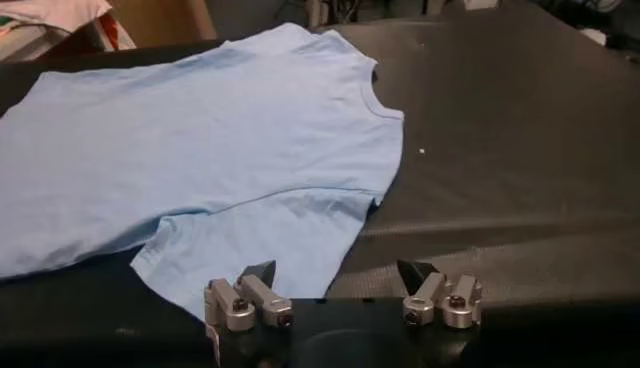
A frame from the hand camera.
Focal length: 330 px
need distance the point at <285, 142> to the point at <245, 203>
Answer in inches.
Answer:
3.7 inches
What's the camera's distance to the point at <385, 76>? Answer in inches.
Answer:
17.8 inches
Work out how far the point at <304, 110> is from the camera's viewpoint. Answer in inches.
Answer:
15.9 inches
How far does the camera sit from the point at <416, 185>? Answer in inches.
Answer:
12.1 inches
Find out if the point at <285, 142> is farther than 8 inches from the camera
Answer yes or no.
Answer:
yes
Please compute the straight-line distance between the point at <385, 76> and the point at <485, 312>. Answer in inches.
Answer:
13.1 inches
